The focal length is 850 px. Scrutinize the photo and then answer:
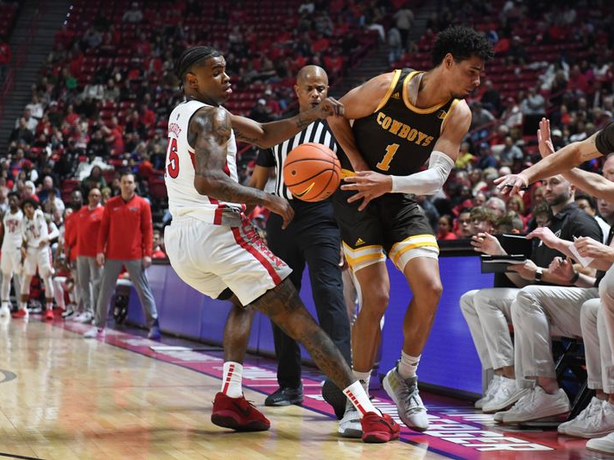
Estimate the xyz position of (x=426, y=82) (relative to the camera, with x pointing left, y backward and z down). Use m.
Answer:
(-0.64, -4.59, -0.80)

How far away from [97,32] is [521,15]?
502 inches

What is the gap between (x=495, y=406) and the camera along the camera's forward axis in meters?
5.17

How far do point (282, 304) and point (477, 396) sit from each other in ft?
7.01

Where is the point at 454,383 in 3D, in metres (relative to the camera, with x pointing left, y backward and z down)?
(-1.05, -6.02, 1.09)

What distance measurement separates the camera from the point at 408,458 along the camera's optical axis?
379 centimetres

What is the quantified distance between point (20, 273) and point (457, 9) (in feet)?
45.8

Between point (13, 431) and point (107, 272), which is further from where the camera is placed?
point (107, 272)

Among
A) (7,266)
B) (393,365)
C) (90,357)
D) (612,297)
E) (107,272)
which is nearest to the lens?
(612,297)

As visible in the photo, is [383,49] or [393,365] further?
[383,49]

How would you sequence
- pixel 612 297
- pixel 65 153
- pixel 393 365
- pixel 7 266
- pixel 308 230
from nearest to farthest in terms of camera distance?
pixel 612 297
pixel 308 230
pixel 393 365
pixel 7 266
pixel 65 153

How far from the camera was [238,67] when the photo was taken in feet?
79.7

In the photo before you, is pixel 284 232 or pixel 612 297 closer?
pixel 612 297

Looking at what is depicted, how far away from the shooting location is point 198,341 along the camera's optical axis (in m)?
10.6

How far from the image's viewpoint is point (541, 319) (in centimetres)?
493

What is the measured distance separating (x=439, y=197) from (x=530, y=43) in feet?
30.7

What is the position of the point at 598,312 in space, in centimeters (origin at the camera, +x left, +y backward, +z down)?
(-155, -450, 44)

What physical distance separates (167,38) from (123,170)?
7.63 m

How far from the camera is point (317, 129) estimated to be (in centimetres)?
552

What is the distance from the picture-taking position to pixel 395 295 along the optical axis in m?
6.83

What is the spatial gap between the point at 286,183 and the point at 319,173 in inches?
8.6

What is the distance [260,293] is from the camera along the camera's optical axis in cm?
424

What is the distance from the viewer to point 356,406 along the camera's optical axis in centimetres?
416
